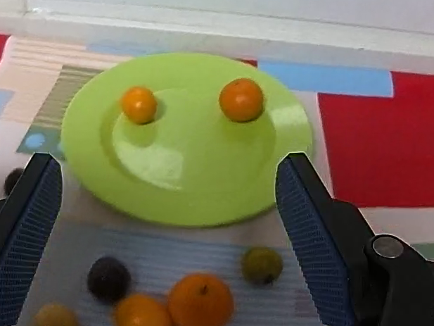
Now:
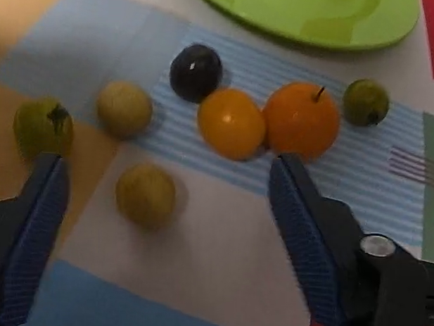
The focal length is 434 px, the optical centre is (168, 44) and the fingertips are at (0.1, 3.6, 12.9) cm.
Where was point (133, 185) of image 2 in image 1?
out of view
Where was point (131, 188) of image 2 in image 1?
out of view
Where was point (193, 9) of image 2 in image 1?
[101, 213]
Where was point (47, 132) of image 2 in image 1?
out of view
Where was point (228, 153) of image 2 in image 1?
out of view
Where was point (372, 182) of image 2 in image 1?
out of view
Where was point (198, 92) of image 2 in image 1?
[112, 297]
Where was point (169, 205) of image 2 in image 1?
out of view
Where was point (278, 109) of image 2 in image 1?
[177, 304]
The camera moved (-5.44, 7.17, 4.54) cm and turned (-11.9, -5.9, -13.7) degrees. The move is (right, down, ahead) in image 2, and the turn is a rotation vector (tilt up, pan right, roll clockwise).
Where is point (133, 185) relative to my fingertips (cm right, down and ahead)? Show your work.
In image 1: out of view, so can't triangulate
Depth by eye ≈ 17.0 cm
Right of the camera ≈ -1.4 cm
Down from the camera ≈ 5.7 cm
Offset = (right, down, depth) - fingertips = (-1.4, 5.7, 17.0) - (0.1, 3.6, 12.9) = (-1.5, 2.1, 4.1) cm
Between the fingers? no
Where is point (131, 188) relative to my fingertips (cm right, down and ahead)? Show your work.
In image 1: out of view, so can't triangulate
Depth by eye ≈ 17.0 cm
Right of the camera ≈ -1.5 cm
Down from the camera ≈ 5.9 cm
Offset = (right, down, depth) - fingertips = (-1.5, 5.9, 17.0) - (0.1, 3.6, 12.9) = (-1.6, 2.3, 4.1) cm
Between the fingers? no
